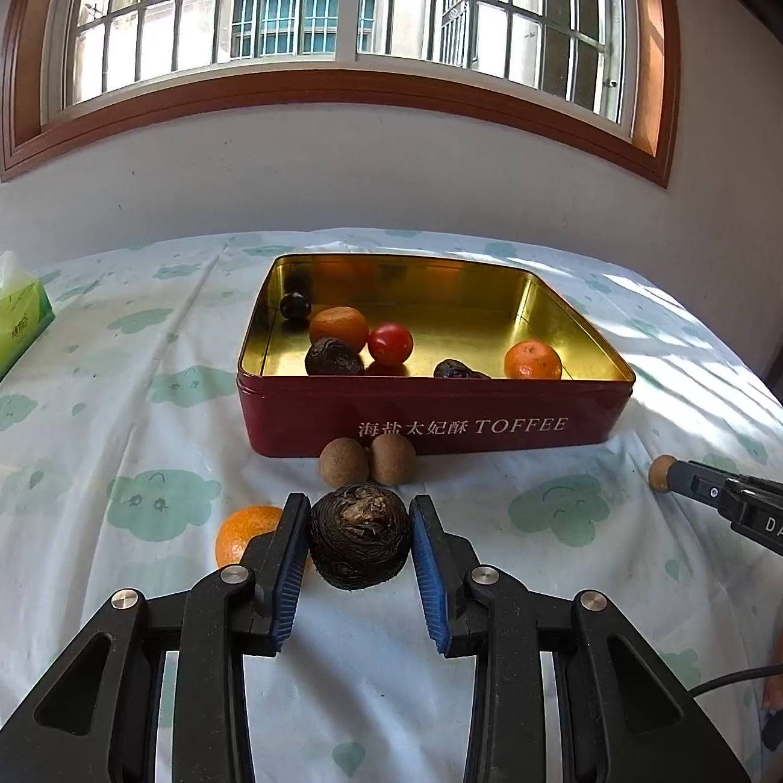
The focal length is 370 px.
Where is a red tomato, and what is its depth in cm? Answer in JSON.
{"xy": [391, 341], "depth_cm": 24.2}
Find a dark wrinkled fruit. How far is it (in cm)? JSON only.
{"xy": [361, 533], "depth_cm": 10.5}
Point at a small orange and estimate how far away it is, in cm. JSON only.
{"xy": [531, 357], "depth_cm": 22.3}
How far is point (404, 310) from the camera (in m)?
0.322
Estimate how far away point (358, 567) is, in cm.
10.4
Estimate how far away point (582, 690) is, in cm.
4.5
